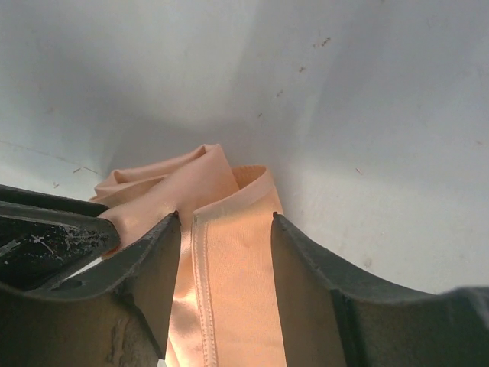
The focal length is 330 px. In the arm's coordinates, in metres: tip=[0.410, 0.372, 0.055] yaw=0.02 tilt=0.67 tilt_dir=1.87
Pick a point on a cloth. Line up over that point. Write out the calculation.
Cloth: pixel (224, 323)
Where the gripper would land: (227, 217)
Error right in the picture ≈ -0.004 m
Error up in the picture ≈ -0.072 m
Picture right, in the arm's axes = (cos(yaw), sin(yaw)) = (cos(0.02), sin(0.02)) = (1.000, 0.020)
Picture up, in the arm's axes = (-sin(yaw), cos(yaw)) = (-0.020, 1.000)
Move = error right × picture right + error up × picture up = -0.004 × (1.000, 0.020) + (-0.072) × (-0.020, 1.000) = (-0.003, -0.072) m
New position = tip + move = (0.410, 0.372) + (-0.003, -0.072) = (0.407, 0.300) m
Length of the move = √((-0.003)² + (-0.072)²) = 0.072 m
Lined up before moving (within 0.02 m)? 0.072 ≥ 0.02, so no
